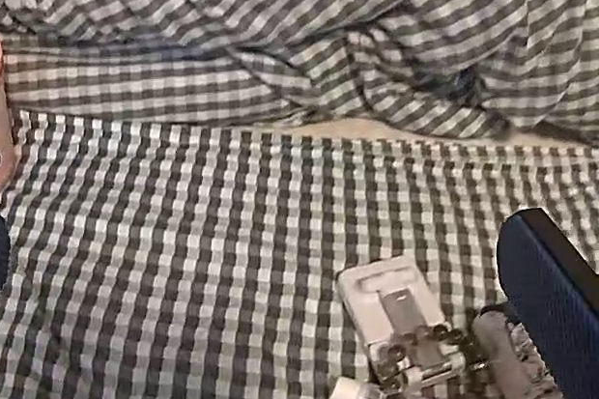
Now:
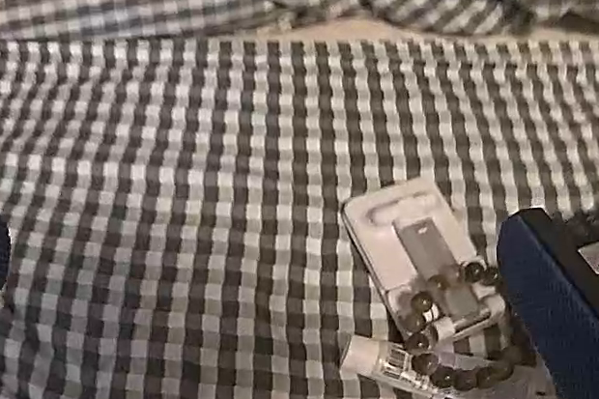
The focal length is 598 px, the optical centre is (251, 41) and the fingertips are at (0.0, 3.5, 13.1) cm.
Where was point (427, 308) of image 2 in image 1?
[400, 359]
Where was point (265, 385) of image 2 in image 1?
out of view
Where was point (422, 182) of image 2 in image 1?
[404, 259]
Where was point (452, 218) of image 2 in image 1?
[427, 290]
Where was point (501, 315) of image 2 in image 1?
[462, 368]
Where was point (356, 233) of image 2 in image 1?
[347, 297]
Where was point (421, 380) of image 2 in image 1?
out of view
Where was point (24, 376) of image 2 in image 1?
[67, 395]
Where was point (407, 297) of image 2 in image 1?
[384, 349]
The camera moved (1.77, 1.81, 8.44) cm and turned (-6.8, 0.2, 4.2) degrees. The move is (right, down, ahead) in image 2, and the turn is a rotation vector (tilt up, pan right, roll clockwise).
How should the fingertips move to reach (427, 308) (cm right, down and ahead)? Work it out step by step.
Same point in image 1: (400, 359)
Lens distortion: too large to triangulate
Estimated depth ≈ 28.2 cm
Right of the camera ≈ 9.2 cm
Down from the camera ≈ 14.0 cm
From the fingertips = (right, down, depth) − fingertips = (9.2, 14.0, 28.2) − (0.0, 3.5, 13.1) = (9.2, 10.5, 15.1) cm
Between the fingers? no
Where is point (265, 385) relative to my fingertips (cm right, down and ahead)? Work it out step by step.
Same point in image 1: out of view, so can't triangulate
Estimated depth ≈ 27.5 cm
Right of the camera ≈ 0.7 cm
Down from the camera ≈ 18.0 cm
From the fingertips = (right, down, depth) − fingertips = (0.7, 18.0, 27.5) − (0.0, 3.5, 13.1) = (0.7, 14.5, 14.4) cm
Between the fingers? no
